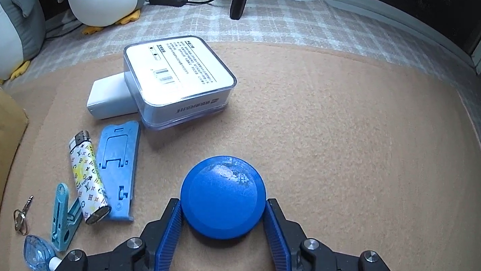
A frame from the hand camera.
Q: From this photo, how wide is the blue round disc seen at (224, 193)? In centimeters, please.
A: roughly 4.8 cm
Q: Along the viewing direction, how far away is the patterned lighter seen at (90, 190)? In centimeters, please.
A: Somewhere near 11.5 cm.
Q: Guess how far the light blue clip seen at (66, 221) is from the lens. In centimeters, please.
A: It's 10.9 cm away.
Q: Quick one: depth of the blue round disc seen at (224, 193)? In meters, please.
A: It's roughly 0.112 m from the lens.
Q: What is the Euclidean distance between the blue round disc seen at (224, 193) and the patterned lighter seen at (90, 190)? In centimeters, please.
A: Roughly 8.7 cm in a straight line.
